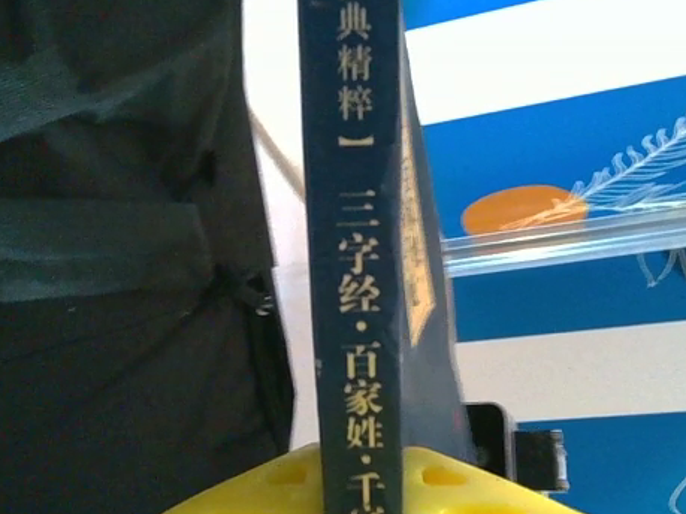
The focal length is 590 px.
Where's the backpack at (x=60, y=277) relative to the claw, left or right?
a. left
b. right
a. left
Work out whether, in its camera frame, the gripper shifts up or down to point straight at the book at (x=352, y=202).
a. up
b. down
a. up
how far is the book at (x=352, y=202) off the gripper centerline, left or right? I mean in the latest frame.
Left by 0.2 centimetres.
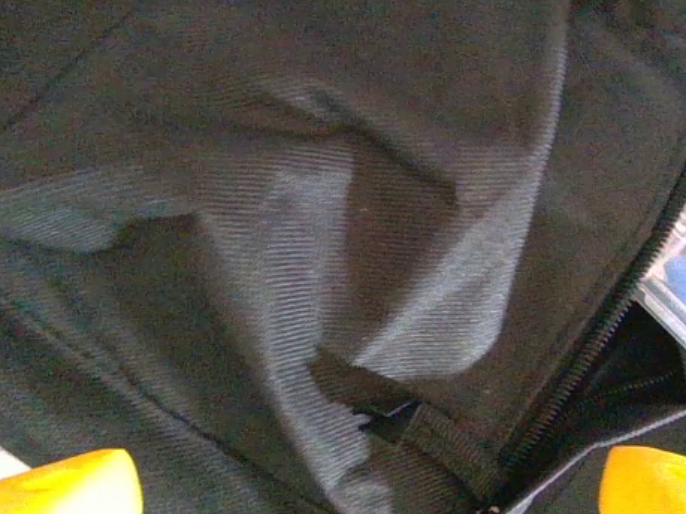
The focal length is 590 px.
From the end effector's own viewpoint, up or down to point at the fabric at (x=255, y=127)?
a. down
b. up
b. up
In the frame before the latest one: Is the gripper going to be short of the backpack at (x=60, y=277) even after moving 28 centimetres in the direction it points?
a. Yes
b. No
b. No
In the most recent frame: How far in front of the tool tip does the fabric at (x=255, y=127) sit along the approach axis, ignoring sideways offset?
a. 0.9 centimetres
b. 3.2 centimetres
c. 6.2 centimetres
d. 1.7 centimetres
c. 6.2 centimetres
